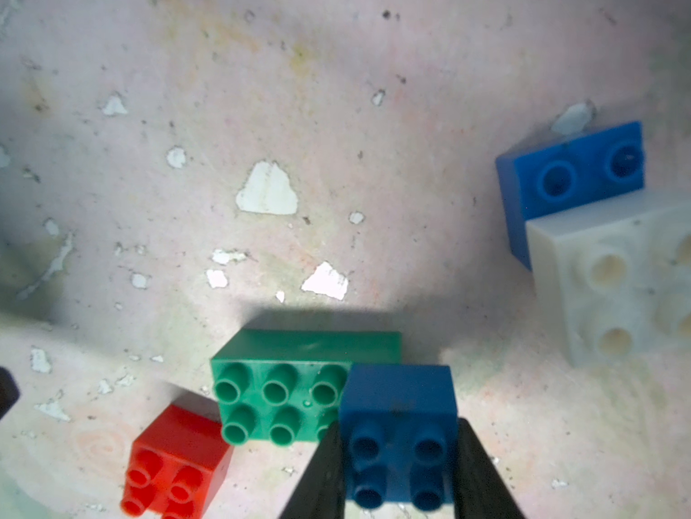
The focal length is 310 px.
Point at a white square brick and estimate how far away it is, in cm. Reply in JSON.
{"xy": [621, 255], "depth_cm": 6.3}
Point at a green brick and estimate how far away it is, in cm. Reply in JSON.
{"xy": [280, 372], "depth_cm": 10.2}
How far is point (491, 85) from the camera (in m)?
0.093
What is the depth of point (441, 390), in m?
0.089
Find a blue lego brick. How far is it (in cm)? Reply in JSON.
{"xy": [398, 406], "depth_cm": 8.3}
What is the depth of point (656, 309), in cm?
6.7
